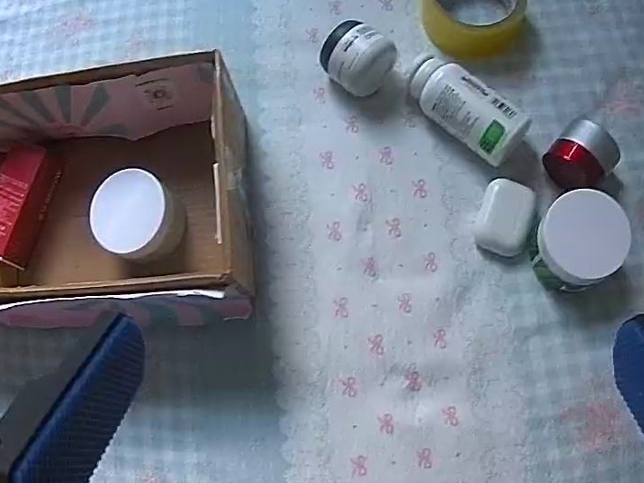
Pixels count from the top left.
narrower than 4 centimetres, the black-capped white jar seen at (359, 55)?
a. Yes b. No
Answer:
b
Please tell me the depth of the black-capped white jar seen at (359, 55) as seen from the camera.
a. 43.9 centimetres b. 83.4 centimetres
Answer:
a
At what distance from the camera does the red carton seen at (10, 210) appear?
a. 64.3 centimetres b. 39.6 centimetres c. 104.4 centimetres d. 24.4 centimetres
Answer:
b
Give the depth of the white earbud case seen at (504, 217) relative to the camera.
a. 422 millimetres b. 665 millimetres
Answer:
a
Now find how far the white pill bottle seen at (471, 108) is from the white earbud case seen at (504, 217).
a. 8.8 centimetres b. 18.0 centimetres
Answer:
a
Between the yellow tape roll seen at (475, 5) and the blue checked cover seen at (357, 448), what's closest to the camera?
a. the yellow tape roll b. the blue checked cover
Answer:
b
